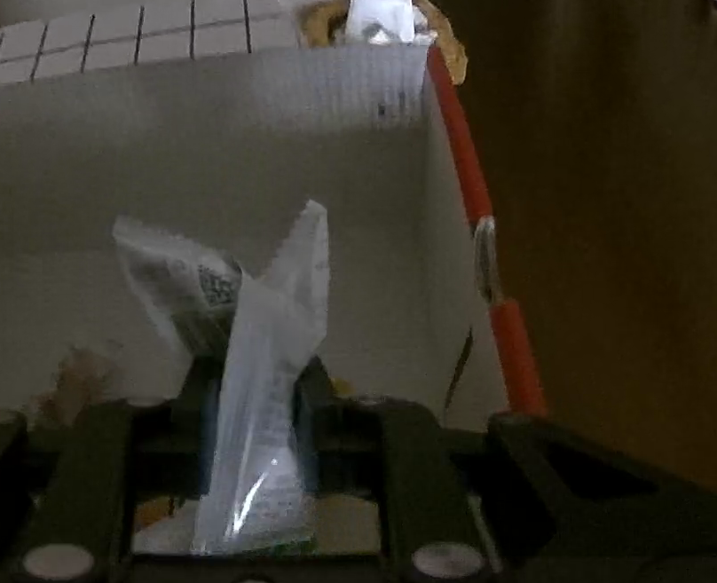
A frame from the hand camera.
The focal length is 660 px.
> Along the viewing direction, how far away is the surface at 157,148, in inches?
10.7 in
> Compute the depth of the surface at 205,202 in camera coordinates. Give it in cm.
30.4 cm
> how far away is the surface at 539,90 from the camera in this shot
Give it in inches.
59.4 in
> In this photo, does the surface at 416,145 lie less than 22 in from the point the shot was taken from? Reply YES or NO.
YES
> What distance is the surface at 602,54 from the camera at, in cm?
158.9 cm
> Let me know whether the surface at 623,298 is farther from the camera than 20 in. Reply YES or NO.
YES
